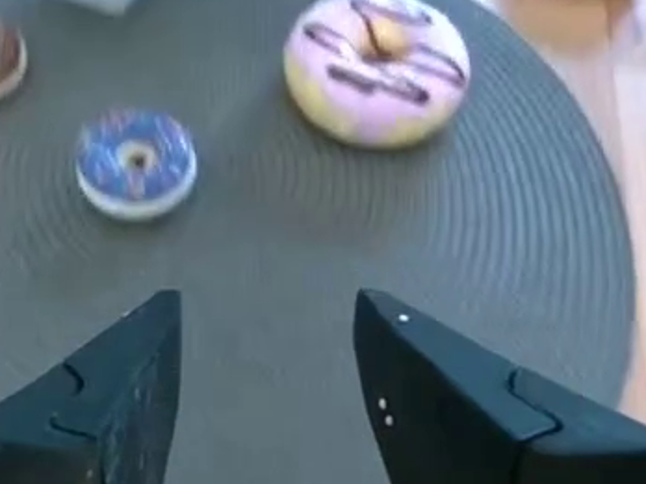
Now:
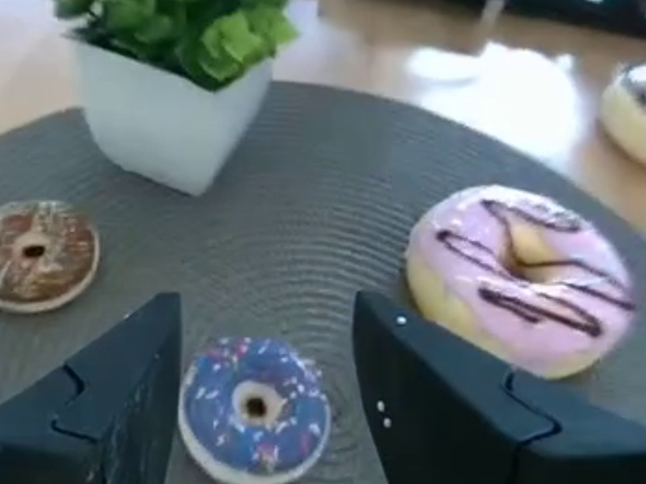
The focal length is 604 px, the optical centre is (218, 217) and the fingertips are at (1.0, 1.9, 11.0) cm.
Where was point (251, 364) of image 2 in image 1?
[133, 127]
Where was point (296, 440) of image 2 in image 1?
[170, 176]
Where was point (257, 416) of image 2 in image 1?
[139, 166]
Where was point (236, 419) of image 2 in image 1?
[121, 164]
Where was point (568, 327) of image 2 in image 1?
[398, 97]
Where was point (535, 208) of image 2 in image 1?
[395, 4]
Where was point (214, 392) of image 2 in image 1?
[104, 149]
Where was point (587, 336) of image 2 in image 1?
[414, 104]
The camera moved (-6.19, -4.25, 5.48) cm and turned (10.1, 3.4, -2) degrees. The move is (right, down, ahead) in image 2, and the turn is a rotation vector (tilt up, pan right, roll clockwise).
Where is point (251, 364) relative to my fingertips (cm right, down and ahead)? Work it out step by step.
Match in image 1: (133, 127)
Lens distortion: small
Corrected for the turn = (133, 127) rotated by (-10.1, -3.4, 2) degrees = (99, 230)
Parallax in x = 99 − 251 = -152 px
Pixels from centre = 99 − 218 = -119 px
Depth = (focal length × move right − pixels from centre × move ahead) / parallax = (604 × (-6.19) − (-119) × 5.48) / (-152) = (-3738.76 − (-652.12)) / (-152) = -3086.64 / (-152) = 20.3 cm
Right of the camera = (x − centre x) × depth / focal length = (251 − 218) × 20.3 / 604 = 1.1 cm
Down from the camera = (y − centre y) × depth / focal length = (364 − 217) × 20.3 / 604 = 4.9 cm
From the fingertips = (right, down, depth) − fingertips = (1.1, 4.9, 20.3) − (1.0, 1.9, 11.0) = (0.1, 3.0, 9.3) cm
Between the fingers? no
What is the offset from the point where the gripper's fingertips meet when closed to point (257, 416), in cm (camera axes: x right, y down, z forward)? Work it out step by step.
Match in image 1: (139, 166)
Lens distortion: small
Corrected for the turn = (139, 166) rotated by (-10.1, -3.4, 2) degrees = (102, 269)
Parallax in x = 102 − 257 = -155 px
Pixels from centre = 102 − 218 = -116 px
Depth = (focal length × move right − pixels from centre × move ahead) / parallax = (604 × (-6.19) − (-116) × 5.48) / (-155) = (-3738.76 − (-635.68)) / (-155) = -3103.08 / (-155) = 20.0 cm
Right of the camera = (x − centre x) × depth / focal length = (257 − 218) × 20.0 / 604 = 1.3 cm
Down from the camera = (y − centre y) × depth / focal length = (416 − 217) × 20.0 / 604 = 6.6 cm
From the fingertips = (right, down, depth) − fingertips = (1.3, 6.6, 20.0) − (1.0, 1.9, 11.0) = (0.3, 4.7, 9.0) cm
Between the fingers? no
